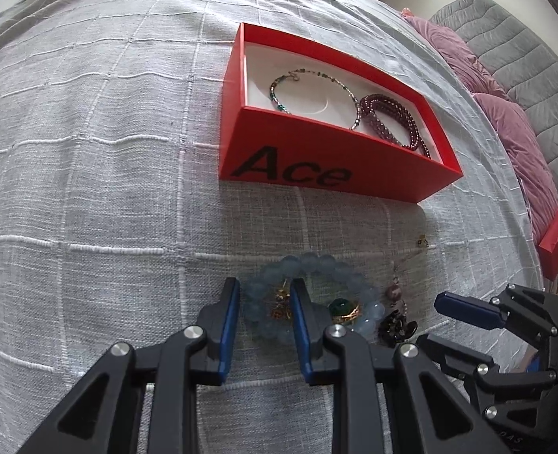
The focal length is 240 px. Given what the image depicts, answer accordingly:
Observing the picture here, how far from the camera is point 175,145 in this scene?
0.133 metres

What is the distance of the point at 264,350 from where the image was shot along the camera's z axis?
11.4cm

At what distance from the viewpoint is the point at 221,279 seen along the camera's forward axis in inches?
4.66

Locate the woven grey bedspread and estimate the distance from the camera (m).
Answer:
[77,174], 0.104 m

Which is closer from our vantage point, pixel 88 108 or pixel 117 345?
pixel 117 345

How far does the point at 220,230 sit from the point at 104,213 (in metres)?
0.066

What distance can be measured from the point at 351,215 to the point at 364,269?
3.7cm

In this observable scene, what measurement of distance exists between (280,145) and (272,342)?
0.327 feet

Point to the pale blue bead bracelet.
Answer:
(325, 263)

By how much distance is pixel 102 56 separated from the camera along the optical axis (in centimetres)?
13.4

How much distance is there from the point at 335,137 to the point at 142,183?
0.344ft

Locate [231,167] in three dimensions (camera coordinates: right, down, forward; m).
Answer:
(-0.025, -0.032, 0.125)

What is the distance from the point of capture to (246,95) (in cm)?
9.0

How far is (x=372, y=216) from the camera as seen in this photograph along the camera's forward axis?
166mm

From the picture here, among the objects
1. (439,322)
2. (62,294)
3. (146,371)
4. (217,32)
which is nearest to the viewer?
(146,371)

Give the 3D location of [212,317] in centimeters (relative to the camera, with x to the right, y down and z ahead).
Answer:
(-2.6, 3.5, 8.7)

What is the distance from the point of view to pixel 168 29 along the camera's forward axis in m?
0.172

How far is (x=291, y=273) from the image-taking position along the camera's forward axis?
0.434 ft

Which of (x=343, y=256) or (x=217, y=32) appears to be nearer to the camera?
(x=343, y=256)
